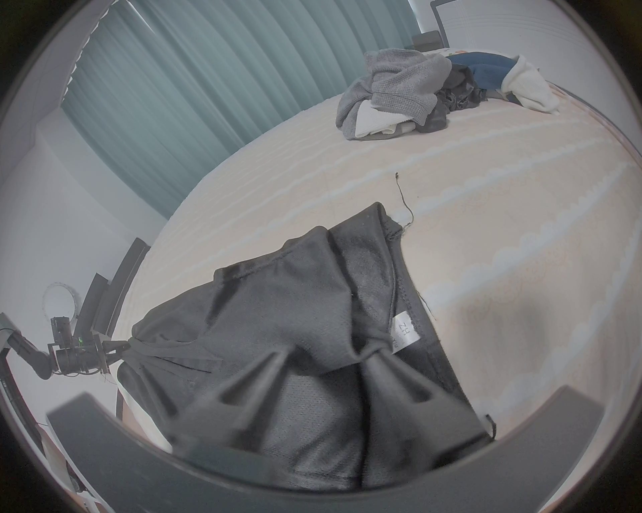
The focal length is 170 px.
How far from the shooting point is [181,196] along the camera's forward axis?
1.659m

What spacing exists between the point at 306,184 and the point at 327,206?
0.077m

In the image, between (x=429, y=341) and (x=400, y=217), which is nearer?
(x=429, y=341)

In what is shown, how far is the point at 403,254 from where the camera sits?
12.6cm

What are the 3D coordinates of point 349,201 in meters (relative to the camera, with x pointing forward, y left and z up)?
(0.185, -0.032, 0.061)

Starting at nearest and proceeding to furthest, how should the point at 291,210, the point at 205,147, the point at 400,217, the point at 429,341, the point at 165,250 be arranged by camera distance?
the point at 429,341
the point at 400,217
the point at 291,210
the point at 165,250
the point at 205,147

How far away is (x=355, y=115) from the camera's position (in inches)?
10.08

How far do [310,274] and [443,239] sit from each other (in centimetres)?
11.8

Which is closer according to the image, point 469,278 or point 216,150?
point 469,278

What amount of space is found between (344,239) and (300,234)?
2.08 inches

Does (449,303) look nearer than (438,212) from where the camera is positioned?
Yes

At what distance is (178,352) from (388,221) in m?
0.334

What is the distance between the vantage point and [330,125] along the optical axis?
393mm

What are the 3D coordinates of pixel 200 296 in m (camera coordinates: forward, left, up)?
(0.245, 0.196, -0.064)

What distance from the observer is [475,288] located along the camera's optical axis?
0.290ft

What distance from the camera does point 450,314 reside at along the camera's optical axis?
90 mm

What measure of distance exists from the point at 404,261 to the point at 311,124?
598 millimetres

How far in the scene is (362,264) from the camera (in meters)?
0.148

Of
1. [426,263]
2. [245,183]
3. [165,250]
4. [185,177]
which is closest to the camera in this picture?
[426,263]

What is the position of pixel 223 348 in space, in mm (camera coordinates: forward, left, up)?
(157, 104, -98)

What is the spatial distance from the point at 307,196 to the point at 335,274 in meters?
0.130

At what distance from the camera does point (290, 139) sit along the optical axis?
47.8 cm

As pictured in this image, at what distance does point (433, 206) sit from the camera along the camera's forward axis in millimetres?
134
